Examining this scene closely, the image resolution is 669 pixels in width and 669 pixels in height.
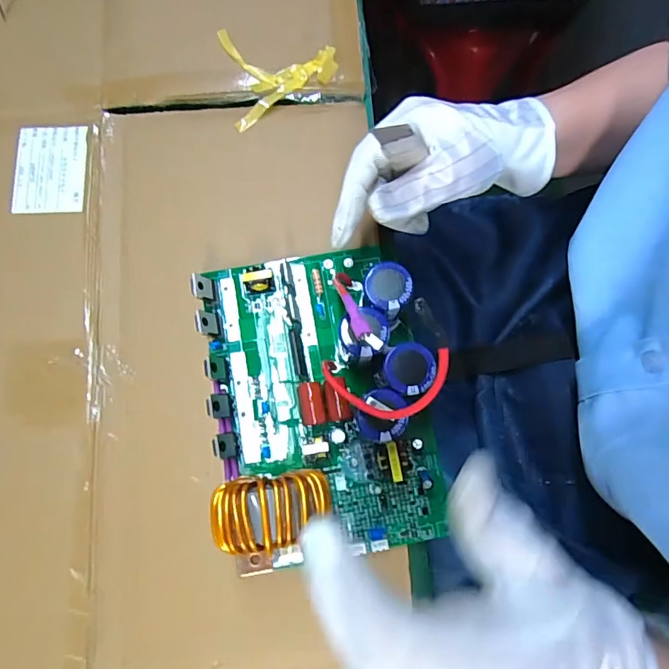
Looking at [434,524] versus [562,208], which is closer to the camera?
[434,524]

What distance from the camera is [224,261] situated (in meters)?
0.339

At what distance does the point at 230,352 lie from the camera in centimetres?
32.5

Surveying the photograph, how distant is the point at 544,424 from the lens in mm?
376

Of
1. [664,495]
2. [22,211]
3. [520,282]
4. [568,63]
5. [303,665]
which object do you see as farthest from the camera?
[568,63]

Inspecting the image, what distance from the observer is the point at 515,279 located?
415mm

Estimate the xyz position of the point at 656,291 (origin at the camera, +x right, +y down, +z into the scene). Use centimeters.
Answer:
(19.4, -2.6, 28.8)

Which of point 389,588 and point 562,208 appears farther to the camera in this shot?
point 562,208

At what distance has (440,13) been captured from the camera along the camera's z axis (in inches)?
26.52

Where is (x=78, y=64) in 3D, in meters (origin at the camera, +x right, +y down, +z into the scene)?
(-0.194, -0.205, 0.366)

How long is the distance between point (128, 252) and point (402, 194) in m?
0.198

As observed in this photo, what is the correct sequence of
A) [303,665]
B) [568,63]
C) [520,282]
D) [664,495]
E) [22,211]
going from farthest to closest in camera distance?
[568,63]
[520,282]
[22,211]
[303,665]
[664,495]

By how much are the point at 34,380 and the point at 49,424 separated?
32mm

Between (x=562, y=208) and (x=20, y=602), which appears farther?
(x=562, y=208)

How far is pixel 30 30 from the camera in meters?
0.375

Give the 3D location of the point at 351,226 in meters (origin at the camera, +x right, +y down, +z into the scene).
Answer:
(0.010, -0.063, 0.280)

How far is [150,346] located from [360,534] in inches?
7.35

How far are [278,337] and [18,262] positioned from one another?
19.3cm

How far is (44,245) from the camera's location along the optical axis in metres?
0.345

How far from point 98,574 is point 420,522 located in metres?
0.205

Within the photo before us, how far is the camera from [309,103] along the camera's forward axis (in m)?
0.369

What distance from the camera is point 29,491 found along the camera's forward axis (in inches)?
12.36

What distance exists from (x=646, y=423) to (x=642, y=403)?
0.040 ft
